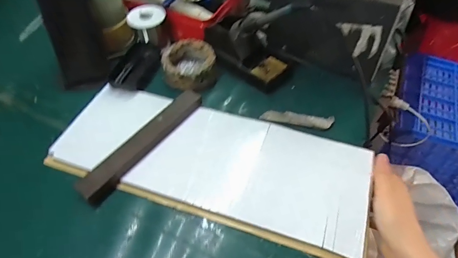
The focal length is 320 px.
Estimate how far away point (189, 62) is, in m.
0.51
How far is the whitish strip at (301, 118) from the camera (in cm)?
47.6
